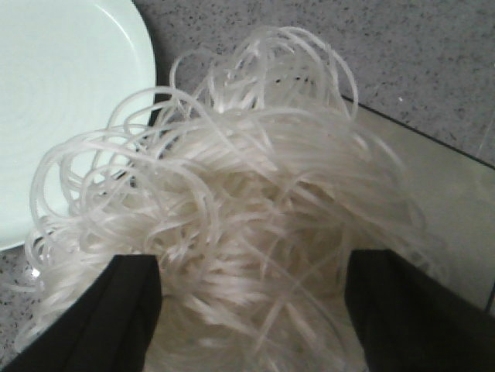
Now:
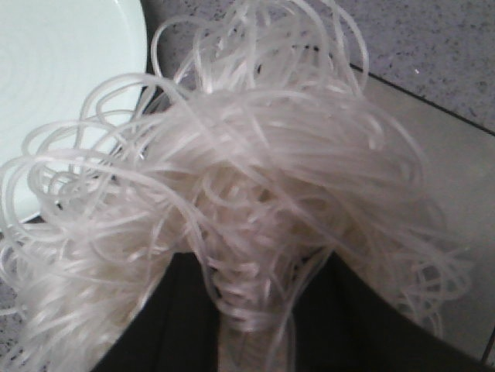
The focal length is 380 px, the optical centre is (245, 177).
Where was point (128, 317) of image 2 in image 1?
hidden
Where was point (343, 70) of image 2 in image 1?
[337, 101]
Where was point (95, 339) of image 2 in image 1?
hidden
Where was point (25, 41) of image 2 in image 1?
[42, 71]
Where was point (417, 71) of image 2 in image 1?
[400, 99]
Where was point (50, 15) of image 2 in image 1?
[66, 48]
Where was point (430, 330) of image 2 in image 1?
hidden
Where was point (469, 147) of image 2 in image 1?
[448, 167]
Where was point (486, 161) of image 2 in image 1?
[464, 180]
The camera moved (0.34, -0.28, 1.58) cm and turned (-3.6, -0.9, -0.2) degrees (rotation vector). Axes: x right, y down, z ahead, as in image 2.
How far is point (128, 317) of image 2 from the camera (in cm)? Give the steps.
Match in image 1: hidden, so can't triangulate
Depth by eye: about 12.2 cm
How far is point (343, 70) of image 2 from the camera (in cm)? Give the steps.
Match in image 1: (337, 101)
Lens distortion: small
Corrected for the turn = (337, 101) rotated by (3.6, 0.9, 0.2) degrees = (345, 76)
Shift in y = 76 - 70 = 6 px, too small to triangulate
Depth by eye: about 16.5 cm
